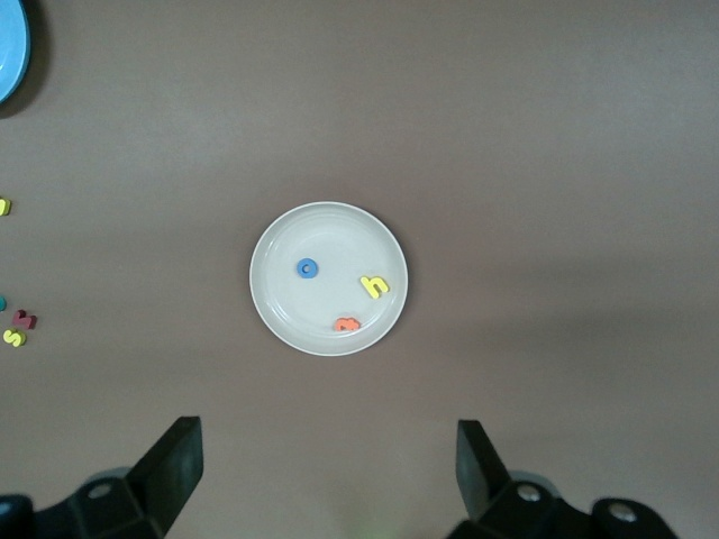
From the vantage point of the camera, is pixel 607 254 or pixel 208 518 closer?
pixel 607 254

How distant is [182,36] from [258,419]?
1.669 feet

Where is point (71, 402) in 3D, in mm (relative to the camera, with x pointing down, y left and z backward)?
(192, 424, -628)

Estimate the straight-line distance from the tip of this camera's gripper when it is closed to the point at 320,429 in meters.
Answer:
0.486

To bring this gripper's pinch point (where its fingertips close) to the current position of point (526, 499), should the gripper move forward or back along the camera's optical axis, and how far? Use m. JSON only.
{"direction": "back", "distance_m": 0.062}

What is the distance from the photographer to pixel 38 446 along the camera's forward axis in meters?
0.646

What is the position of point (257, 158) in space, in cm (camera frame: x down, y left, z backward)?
(-14.0, 13.0, -54.2)

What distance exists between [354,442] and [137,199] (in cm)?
44.4

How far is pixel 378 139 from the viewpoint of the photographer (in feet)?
1.740

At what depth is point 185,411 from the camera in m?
0.623

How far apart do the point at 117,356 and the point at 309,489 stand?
1.104 ft

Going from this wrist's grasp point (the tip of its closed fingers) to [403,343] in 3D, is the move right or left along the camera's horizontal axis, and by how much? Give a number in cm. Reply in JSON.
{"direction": "right", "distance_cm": 6.6}

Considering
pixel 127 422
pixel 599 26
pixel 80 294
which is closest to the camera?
pixel 599 26

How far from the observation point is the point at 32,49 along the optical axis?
1.728ft

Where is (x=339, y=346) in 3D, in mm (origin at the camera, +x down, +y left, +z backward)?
(99, 30, -574)

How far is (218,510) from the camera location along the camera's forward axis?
0.657m

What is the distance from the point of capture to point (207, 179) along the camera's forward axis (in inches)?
21.66

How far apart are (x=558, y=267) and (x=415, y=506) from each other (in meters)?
0.403

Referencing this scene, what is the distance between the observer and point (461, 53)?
1.660 ft

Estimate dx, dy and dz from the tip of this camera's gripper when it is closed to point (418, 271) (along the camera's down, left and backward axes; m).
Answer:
(-0.060, -0.083, -0.398)

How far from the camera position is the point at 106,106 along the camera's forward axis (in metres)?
0.537

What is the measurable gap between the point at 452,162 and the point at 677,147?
0.270 m

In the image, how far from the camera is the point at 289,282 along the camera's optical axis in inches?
22.40

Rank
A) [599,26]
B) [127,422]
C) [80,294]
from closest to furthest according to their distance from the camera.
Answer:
[599,26] → [80,294] → [127,422]

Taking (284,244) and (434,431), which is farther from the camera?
(434,431)

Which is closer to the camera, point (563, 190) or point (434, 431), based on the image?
point (563, 190)

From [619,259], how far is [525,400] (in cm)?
22.2
